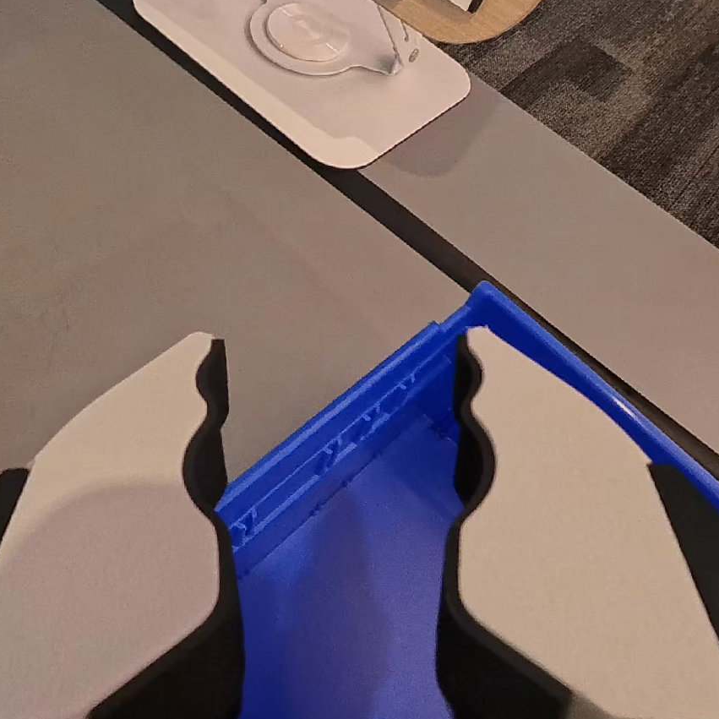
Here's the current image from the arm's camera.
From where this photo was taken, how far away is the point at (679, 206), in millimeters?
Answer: ~1647 mm
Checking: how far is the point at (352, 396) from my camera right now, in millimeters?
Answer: ~260 mm
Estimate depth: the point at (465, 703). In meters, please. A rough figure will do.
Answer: ~0.07 m
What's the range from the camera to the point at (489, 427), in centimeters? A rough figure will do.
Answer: ~10 cm
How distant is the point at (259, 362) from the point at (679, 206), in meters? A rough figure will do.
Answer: ~1.55 m
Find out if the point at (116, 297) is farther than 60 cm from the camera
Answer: no
